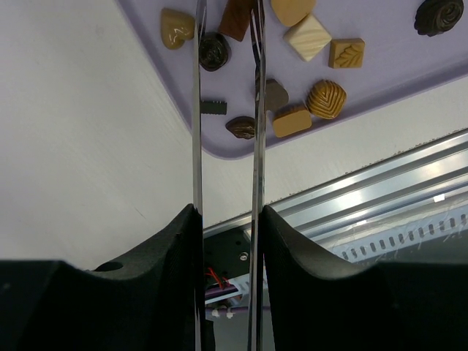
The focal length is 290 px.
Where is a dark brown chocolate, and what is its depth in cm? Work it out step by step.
Position in the image: (241, 127)
Opposite edges: (226, 127), (254, 127)
Apparent span = 254 - 226 = 28 px
True span ~ 2.5 cm
Depth = focal length * true span / apparent span = 290 * 2.5 / 28 = 25.9 cm
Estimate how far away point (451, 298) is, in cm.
3.2
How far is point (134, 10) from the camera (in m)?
0.21
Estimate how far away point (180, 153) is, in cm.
28.3
